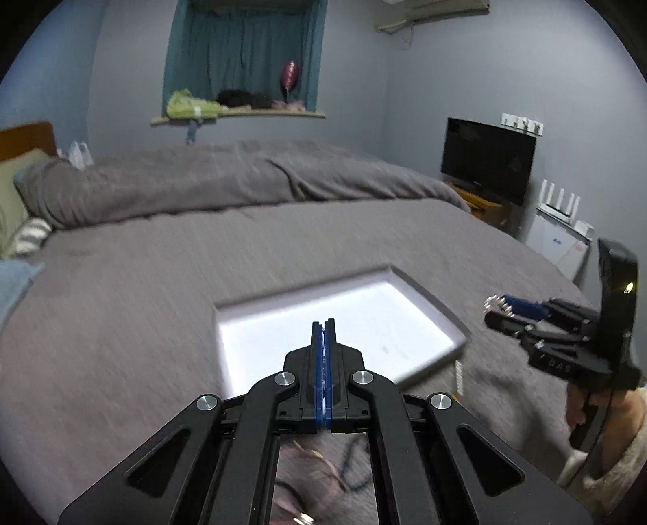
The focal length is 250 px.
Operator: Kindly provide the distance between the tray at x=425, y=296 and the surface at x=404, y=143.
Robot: roughly 230.7 cm
